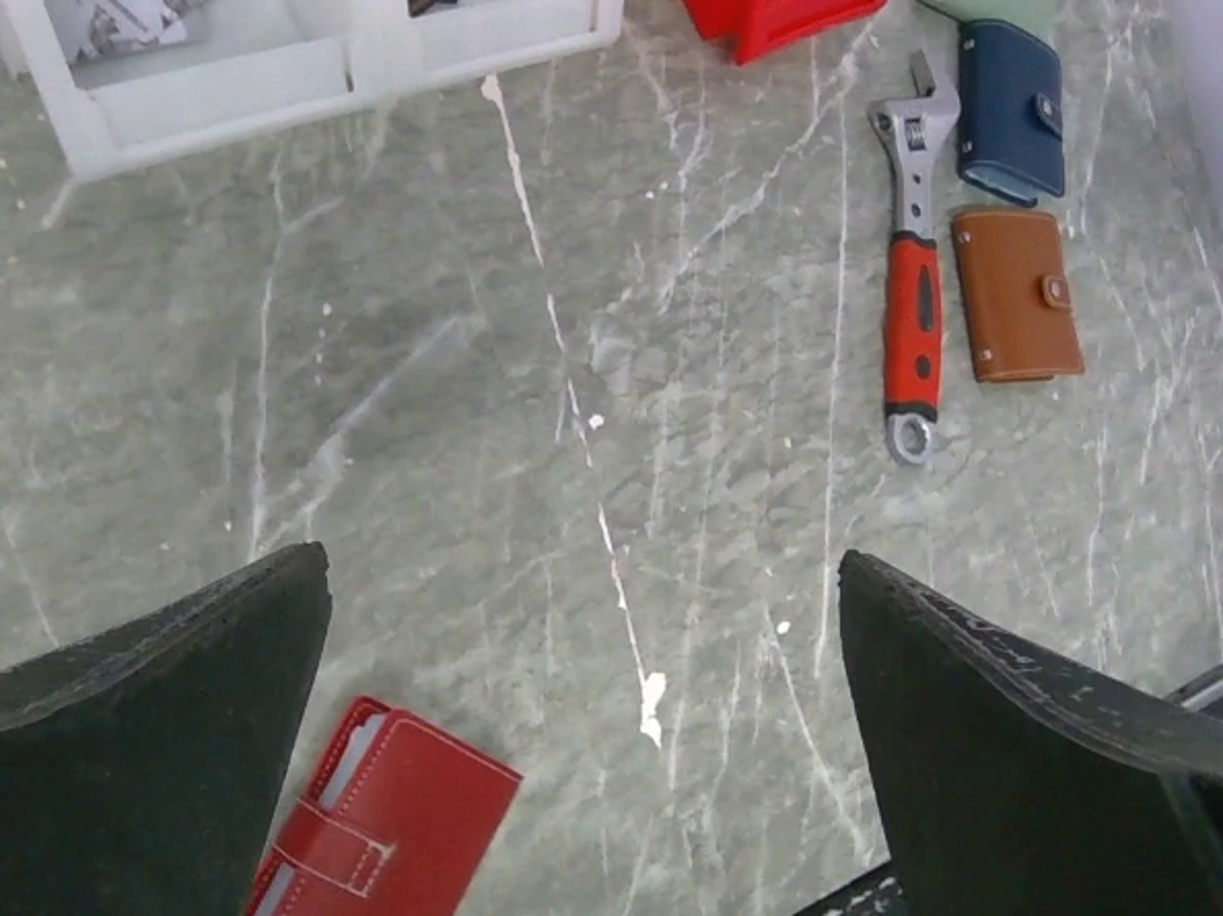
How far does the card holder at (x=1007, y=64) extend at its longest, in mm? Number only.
114

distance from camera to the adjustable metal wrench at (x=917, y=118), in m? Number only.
0.525

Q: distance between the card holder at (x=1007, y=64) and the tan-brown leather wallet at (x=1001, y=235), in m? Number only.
0.116

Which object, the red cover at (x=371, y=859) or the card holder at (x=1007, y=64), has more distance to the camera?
card holder

